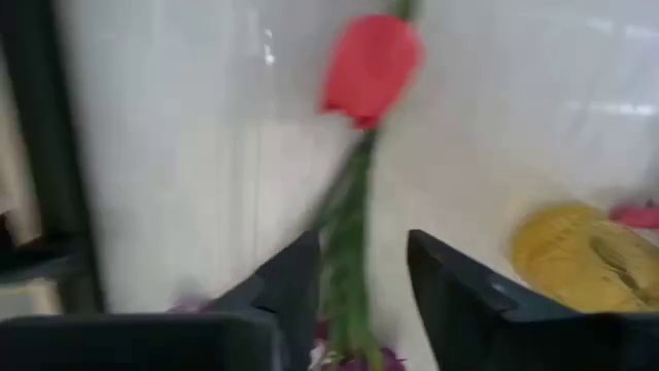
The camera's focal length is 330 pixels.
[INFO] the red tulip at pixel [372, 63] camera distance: 137 millimeters.
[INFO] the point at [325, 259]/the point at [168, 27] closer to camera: The point at [168, 27].
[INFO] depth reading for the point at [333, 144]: 183 millimeters.
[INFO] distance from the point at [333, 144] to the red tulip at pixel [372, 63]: 56 millimeters.
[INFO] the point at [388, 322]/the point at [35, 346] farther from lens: The point at [388, 322].
